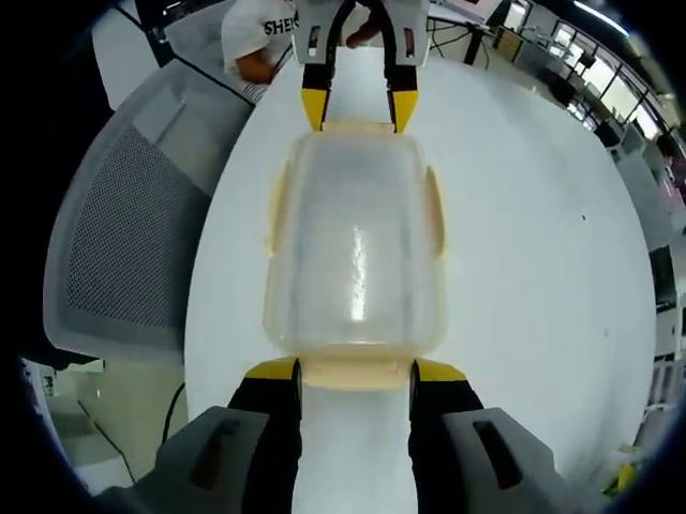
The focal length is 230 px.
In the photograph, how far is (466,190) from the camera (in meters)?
0.24

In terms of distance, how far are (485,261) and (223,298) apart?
0.28 metres

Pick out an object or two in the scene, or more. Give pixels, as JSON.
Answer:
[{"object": "white shirt", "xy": [263, 32]}, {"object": "grey mesh chair", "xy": [129, 246]}]

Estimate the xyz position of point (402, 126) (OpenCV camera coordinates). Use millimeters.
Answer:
(43, -113, 166)

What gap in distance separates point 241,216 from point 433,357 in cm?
24.8

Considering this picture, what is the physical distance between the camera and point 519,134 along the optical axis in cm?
29.7

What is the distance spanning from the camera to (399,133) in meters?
0.17

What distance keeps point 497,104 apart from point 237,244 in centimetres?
55.7

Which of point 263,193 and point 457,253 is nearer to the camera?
point 457,253

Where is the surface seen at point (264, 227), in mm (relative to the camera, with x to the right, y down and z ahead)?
(-93, -35, 228)

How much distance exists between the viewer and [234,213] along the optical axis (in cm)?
23.4

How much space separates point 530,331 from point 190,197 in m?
0.46

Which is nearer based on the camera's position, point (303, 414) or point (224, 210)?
point (303, 414)

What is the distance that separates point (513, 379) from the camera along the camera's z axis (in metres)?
0.17

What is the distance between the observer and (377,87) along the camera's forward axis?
1.039ft

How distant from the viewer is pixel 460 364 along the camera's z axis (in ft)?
0.61

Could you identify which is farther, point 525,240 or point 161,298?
point 525,240

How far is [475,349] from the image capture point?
0.619ft
